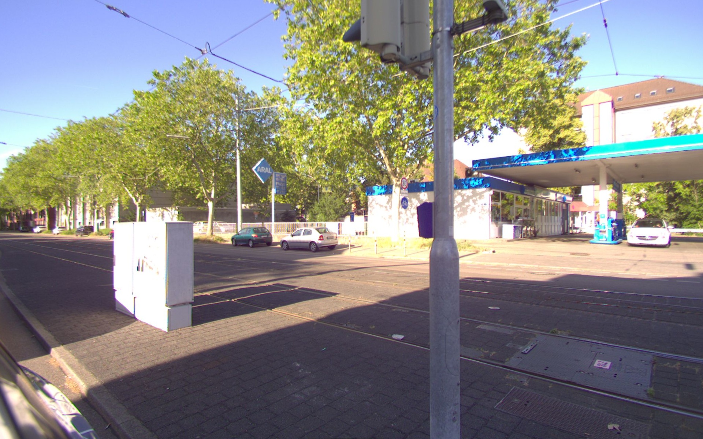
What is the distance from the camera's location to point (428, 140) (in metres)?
20.4

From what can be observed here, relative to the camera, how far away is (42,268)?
1237 cm

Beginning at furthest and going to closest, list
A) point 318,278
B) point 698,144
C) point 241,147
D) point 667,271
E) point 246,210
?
point 246,210
point 241,147
point 698,144
point 667,271
point 318,278

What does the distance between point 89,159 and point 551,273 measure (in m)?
44.0

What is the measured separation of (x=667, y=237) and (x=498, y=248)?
8163mm

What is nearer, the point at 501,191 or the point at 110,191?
the point at 501,191

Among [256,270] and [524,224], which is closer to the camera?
[256,270]

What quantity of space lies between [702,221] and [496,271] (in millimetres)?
39472

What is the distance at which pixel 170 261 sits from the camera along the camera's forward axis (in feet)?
15.3

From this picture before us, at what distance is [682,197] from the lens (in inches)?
1643

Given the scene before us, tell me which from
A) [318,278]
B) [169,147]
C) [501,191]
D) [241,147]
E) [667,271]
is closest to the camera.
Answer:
[318,278]

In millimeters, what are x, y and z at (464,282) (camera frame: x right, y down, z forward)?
(2735, 1447, 8455)

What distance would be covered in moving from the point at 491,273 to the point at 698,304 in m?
4.81

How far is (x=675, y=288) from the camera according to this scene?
779cm

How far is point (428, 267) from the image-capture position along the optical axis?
12530 mm

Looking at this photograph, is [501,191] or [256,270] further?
[501,191]

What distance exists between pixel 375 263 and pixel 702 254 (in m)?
13.3

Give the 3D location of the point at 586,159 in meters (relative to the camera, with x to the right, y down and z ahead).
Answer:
(12.62, -3.02, 19.17)

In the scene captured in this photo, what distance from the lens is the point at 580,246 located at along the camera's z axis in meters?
18.8

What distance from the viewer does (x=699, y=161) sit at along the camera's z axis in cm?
2043

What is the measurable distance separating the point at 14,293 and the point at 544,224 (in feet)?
115

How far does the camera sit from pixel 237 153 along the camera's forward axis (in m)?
36.1

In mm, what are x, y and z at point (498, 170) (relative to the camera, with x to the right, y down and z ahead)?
(9770, -2966, 23462)
